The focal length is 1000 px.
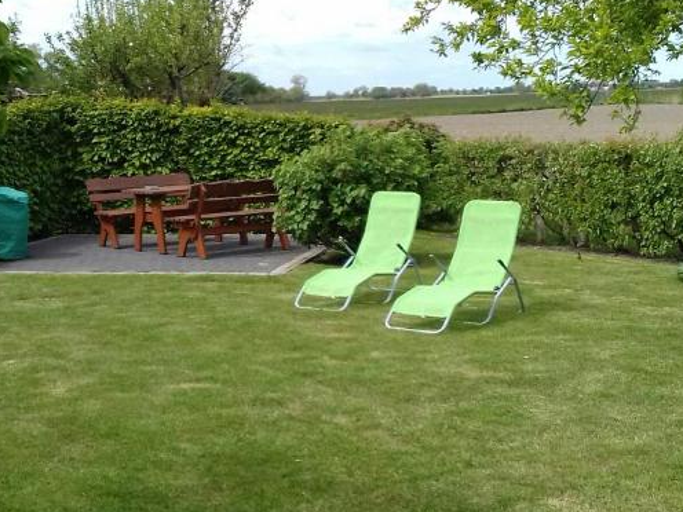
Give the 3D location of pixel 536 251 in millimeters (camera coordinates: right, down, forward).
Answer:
(2606, -66, 14035)

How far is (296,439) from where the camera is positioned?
18.3ft

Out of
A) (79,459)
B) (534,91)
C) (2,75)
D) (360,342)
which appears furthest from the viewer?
(360,342)

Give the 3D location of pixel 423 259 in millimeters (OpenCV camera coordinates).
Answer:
(1006, 43, 12800)

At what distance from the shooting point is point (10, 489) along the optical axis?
4.68m

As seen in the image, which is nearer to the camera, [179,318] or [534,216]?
[179,318]

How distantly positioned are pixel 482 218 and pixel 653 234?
4085 mm

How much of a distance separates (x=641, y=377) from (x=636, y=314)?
91.6 inches

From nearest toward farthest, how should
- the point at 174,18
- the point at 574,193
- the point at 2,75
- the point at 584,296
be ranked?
the point at 2,75 → the point at 584,296 → the point at 574,193 → the point at 174,18

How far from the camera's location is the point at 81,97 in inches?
673

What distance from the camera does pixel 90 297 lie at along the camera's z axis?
10.1m

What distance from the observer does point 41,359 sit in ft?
24.1

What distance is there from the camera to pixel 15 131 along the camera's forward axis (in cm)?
1524

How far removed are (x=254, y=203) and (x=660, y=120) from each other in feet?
54.8

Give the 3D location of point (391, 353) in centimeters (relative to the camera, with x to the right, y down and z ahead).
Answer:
(37, 73, 765)

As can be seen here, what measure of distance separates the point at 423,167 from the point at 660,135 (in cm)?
364

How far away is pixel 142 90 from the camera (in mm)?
28147

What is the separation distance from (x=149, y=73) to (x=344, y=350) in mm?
21443

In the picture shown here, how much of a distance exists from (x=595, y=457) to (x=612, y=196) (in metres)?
8.32

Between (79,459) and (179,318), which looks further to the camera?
(179,318)

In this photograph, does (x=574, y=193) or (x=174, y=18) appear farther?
(x=174, y=18)

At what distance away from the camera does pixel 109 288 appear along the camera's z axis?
10.7 metres

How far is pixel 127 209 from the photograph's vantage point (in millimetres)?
14835
